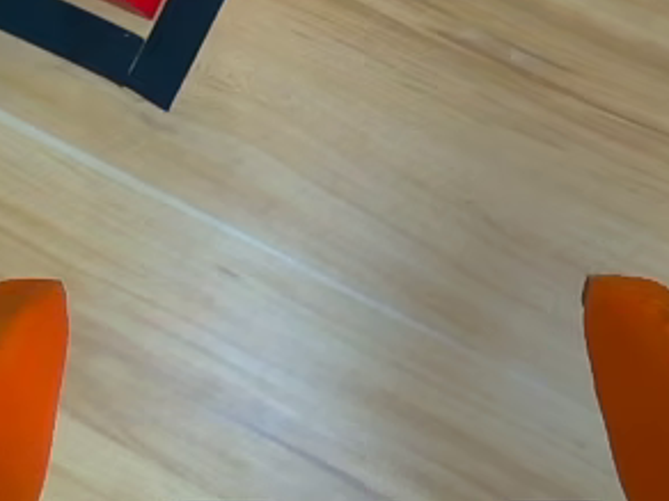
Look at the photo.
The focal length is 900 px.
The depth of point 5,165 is 33.7 cm.
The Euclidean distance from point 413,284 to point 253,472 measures 9.1 cm.
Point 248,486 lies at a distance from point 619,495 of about 13.2 cm.
